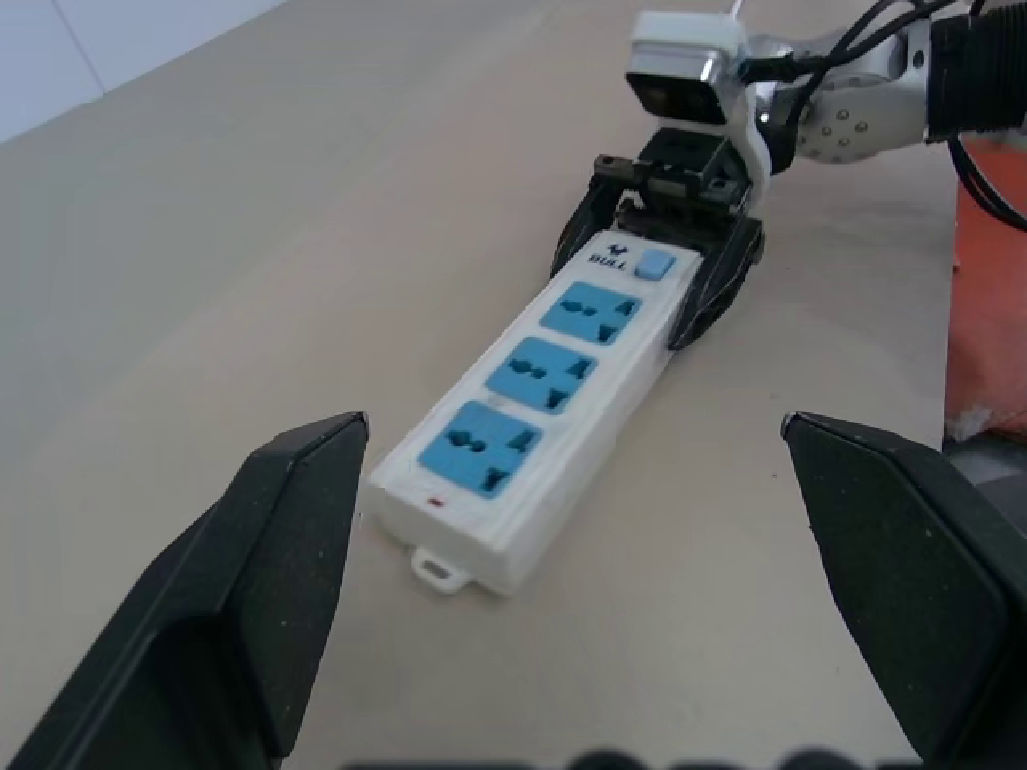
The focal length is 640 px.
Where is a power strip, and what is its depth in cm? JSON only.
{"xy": [478, 488], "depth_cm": 21.7}
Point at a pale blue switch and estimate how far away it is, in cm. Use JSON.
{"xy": [653, 263], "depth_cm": 28.5}
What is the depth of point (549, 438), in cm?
22.8
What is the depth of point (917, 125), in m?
0.309
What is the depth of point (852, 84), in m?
0.306
